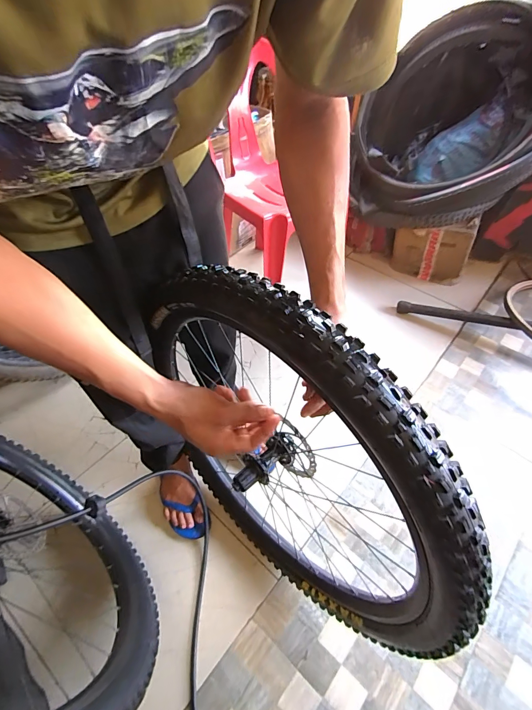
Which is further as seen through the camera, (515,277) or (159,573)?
(515,277)

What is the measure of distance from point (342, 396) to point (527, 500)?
0.938 meters

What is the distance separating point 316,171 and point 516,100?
1.257m

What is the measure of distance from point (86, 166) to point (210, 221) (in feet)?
1.011

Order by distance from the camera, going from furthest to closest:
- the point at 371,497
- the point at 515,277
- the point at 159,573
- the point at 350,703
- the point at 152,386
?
1. the point at 515,277
2. the point at 371,497
3. the point at 159,573
4. the point at 350,703
5. the point at 152,386

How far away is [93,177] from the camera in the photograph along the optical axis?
0.298 metres

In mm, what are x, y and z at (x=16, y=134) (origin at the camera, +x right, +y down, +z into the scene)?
(-152, -134, 212)

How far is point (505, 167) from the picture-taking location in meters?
1.169

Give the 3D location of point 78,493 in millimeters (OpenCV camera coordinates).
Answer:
(-488, 362, 910)

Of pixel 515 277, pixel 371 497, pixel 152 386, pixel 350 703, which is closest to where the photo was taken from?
pixel 152 386

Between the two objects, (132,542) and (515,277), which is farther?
(515,277)

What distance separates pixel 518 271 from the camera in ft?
4.772

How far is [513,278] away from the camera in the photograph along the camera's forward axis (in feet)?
4.769

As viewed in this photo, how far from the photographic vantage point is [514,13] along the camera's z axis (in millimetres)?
1131

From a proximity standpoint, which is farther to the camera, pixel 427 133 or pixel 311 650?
pixel 427 133

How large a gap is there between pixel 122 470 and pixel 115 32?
1032 mm

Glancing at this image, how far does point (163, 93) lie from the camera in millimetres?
244

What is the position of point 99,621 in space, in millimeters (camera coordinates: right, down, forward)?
(-385, 616, 805)

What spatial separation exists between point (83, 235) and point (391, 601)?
2.324ft

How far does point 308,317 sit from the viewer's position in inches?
14.80

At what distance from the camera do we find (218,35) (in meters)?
0.230

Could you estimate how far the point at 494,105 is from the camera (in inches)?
48.94

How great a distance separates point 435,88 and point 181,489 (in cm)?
181.4
